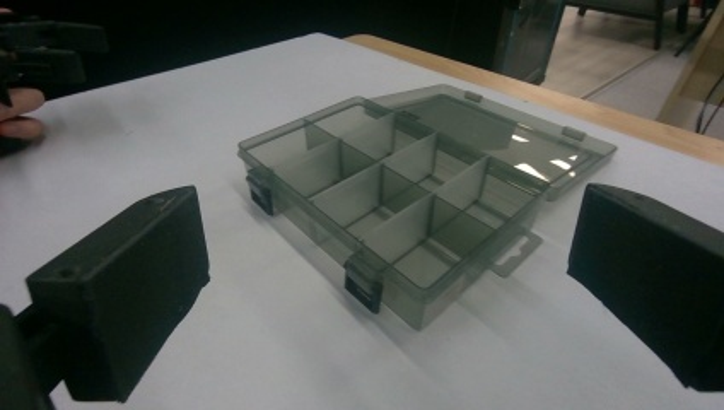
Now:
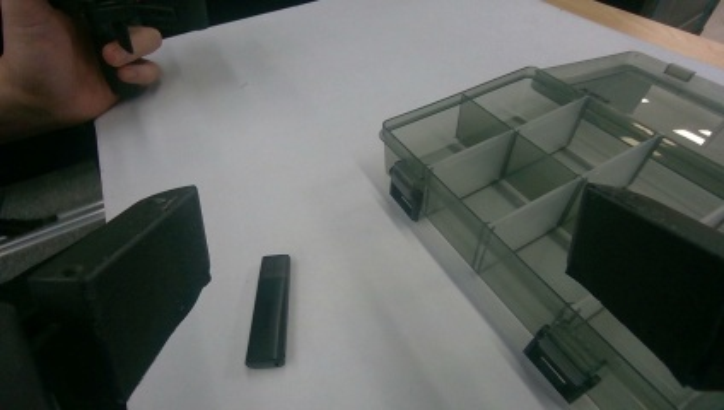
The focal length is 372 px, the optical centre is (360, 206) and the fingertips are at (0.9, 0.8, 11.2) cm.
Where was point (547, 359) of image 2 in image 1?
[354, 284]
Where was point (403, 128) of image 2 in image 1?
[257, 148]
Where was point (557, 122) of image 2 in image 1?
[377, 133]
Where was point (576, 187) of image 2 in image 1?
[379, 170]
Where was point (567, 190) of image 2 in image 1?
[372, 173]
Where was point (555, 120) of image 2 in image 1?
[374, 131]
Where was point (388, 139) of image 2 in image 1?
[244, 156]
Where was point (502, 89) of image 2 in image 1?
[338, 115]
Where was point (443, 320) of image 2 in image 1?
[289, 280]
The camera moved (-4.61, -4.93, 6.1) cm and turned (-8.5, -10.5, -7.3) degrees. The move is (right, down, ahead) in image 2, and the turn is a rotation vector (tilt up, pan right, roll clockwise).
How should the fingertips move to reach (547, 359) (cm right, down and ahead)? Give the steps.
Match in image 1: (354, 284)
Lens distortion: small
Corrected for the turn = (354, 284) rotated by (8.5, 10.5, 7.3) degrees = (416, 231)
Parallax in x = 416 − 547 = -131 px
Pixels from centre = 416 − 360 = 56 px
Depth = (focal length × move right − pixels from centre × move ahead) / parallax = (372 × (-4.61) − 56 × 6.1) / (-131) = (-1714.92 − 341.6) / (-131) = -2056.52 / (-131) = 15.7 cm
Right of the camera = (x − centre x) × depth / focal length = (547 − 360) × 15.7 / 372 = 7.9 cm
Down from the camera = (y − centre y) × depth / focal length = (359 − 206) × 15.7 / 372 = 6.5 cm
Offset = (right, down, depth) − fingertips = (7.9, 6.5, 15.7) − (0.9, 0.8, 11.2) = (7.0, 5.7, 4.5) cm
Between the fingers? no
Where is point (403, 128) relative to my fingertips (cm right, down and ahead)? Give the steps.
Match in image 1: (257, 148)
Lens distortion: small
Corrected for the turn = (257, 148) rotated by (8.5, 10.5, 7.3) degrees = (337, 84)
Parallax in x = 337 − 403 = -66 px
Pixels from centre = 337 − 360 = -23 px
Depth = (focal length × move right − pixels from centre × move ahead) / parallax = (372 × (-4.61) − (-23) × 6.1) / (-66) = (-1714.92 − (-140.3)) / (-66) = -1574.62 / (-66) = 23.9 cm
Right of the camera = (x − centre x) × depth / focal length = (403 − 360) × 23.9 / 372 = 2.8 cm
Down from the camera = (y − centre y) × depth / focal length = (128 − 206) × 23.9 / 372 = -5.0 cm
Offset = (right, down, depth) − fingertips = (2.8, -5.0, 23.9) − (0.9, 0.8, 11.2) = (1.9, -5.8, 12.7) cm
Between the fingers? no
